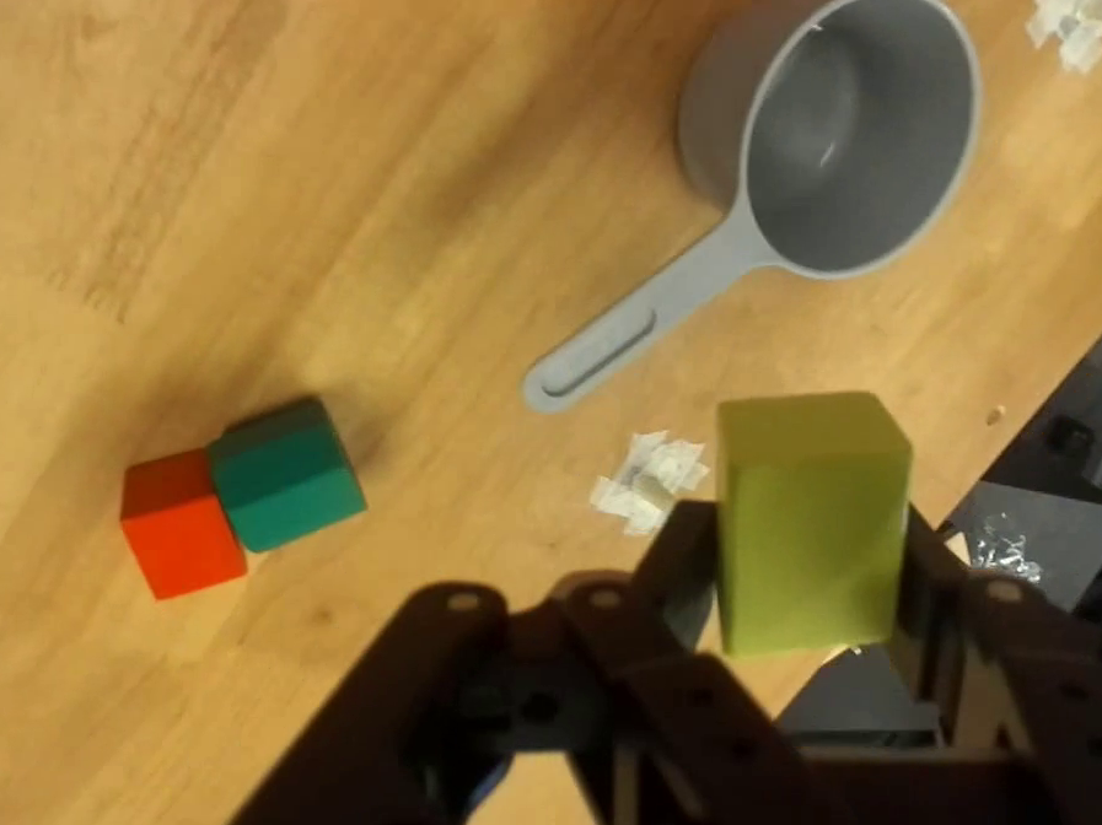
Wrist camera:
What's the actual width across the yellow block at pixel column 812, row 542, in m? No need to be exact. Just about 0.03 meters.
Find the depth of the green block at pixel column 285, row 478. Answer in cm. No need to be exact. About 28 centimeters from the camera.
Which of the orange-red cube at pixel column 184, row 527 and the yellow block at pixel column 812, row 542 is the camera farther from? Farther: the orange-red cube
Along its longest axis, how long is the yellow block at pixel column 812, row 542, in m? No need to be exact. close to 0.04 meters
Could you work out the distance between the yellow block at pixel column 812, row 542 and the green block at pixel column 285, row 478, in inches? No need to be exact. Estimated: 8 inches.
